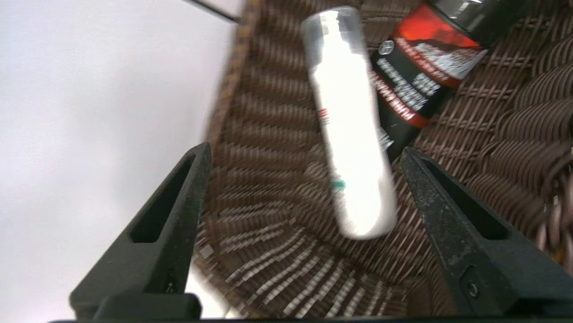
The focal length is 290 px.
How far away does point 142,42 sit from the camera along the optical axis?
0.519 feet

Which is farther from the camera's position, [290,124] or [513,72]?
[290,124]

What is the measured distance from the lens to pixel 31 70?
5.13 inches

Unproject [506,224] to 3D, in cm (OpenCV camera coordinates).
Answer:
(6.5, 1.8, 8.4)

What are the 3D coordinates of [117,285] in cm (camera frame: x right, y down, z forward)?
(-3.9, 2.9, 6.7)

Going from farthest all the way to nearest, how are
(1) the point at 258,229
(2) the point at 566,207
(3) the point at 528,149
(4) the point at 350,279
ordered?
1. (1) the point at 258,229
2. (4) the point at 350,279
3. (3) the point at 528,149
4. (2) the point at 566,207

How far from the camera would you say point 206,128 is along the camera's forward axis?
0.208 metres

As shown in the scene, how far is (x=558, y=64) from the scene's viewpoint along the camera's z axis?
147mm

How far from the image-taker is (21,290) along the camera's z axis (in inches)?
6.78

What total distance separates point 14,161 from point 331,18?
19.2cm

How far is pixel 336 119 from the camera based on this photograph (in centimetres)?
19.3

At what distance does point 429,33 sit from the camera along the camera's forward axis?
0.166 meters

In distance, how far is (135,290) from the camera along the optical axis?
0.215 ft

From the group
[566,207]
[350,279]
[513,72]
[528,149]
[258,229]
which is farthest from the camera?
[258,229]

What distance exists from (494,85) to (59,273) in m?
0.305

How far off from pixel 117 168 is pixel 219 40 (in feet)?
0.345

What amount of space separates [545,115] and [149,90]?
21.0 centimetres

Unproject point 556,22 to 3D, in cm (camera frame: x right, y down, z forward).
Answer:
(15.5, -8.1, 16.5)

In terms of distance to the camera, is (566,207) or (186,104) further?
(186,104)

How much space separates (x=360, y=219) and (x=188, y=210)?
0.129 meters

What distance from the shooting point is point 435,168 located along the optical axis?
0.110m

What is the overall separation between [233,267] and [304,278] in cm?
5.4
